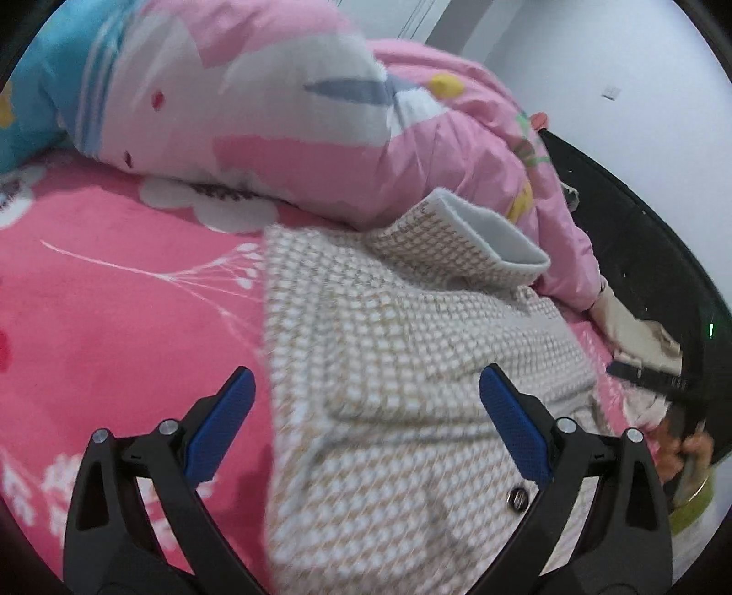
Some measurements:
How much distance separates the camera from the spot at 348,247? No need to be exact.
30 centimeters, roughly.

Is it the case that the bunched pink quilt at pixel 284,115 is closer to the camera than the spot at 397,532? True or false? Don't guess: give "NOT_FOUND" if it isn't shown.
False.

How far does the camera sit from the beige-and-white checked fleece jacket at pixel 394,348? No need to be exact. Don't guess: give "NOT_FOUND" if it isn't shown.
20 centimeters, roughly.

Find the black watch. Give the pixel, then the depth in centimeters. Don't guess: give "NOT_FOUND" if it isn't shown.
NOT_FOUND

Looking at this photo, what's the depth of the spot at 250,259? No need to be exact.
It's about 25 centimeters away.

